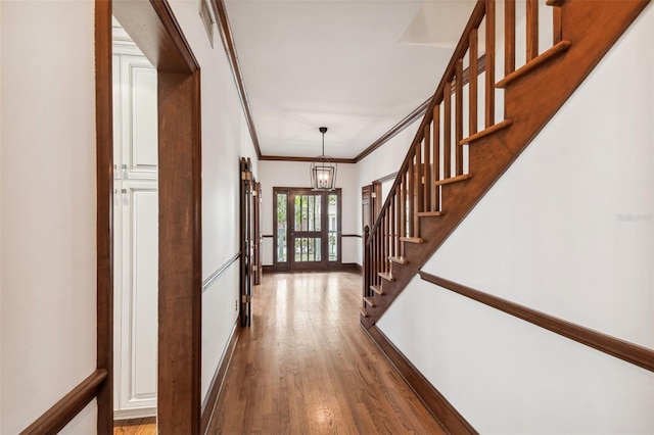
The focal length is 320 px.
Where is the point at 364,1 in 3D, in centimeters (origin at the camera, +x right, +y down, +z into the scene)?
(25, -146, 216)

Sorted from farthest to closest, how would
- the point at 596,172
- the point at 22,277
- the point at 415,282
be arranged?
1. the point at 415,282
2. the point at 596,172
3. the point at 22,277

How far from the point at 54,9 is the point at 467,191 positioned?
1.70 m

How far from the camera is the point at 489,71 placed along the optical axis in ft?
5.01

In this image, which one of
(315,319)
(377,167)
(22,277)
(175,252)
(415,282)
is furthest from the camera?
(377,167)

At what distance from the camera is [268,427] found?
6.27ft

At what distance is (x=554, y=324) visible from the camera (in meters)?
1.15

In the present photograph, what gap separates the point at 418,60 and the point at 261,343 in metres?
3.11

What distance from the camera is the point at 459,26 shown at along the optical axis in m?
2.53

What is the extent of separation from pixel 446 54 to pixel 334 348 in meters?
2.90

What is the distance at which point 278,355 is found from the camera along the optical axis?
2877 millimetres

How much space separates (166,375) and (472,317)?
1588 mm

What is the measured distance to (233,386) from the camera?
7.74 feet

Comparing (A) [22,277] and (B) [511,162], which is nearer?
(A) [22,277]

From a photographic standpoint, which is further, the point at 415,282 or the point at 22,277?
the point at 415,282

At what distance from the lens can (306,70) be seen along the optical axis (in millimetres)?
3188

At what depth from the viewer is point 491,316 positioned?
1520mm

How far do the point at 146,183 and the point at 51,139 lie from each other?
52.3 inches

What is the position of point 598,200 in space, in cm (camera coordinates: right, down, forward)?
(86, -5, 102)

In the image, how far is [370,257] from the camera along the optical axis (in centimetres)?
359

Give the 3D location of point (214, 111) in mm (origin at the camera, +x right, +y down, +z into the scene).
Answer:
(-751, -704, 2129)

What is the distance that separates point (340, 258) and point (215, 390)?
562 cm
